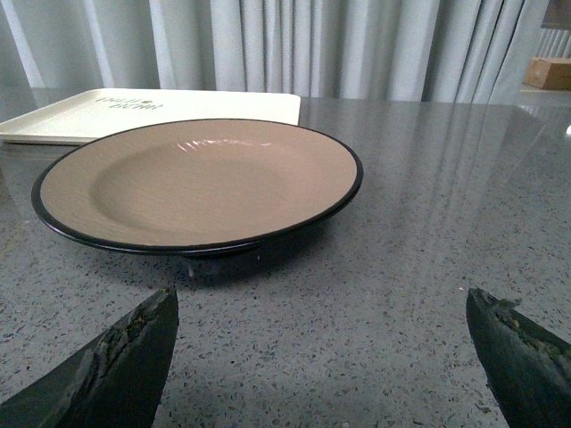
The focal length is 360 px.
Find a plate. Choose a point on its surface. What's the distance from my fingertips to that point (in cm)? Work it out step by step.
Where the fingertips would meet: at (313, 298), depth ~ 10.0 cm
Plate: at (211, 186), depth ~ 28.6 cm
Ahead = object depth - fingertip depth = 28.6 - 10.0 = 18.6 cm
Right of the fingertips ~ -6.8 cm
Down from the fingertips ~ -4.8 cm
Distance = sqrt(ahead**2 + right**2 + down**2) = sqrt(18.6**2 + (-6.8)**2 + (-4.8)**2) = 20.4 cm
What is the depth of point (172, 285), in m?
0.21
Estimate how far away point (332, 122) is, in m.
0.54
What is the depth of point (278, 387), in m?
0.16
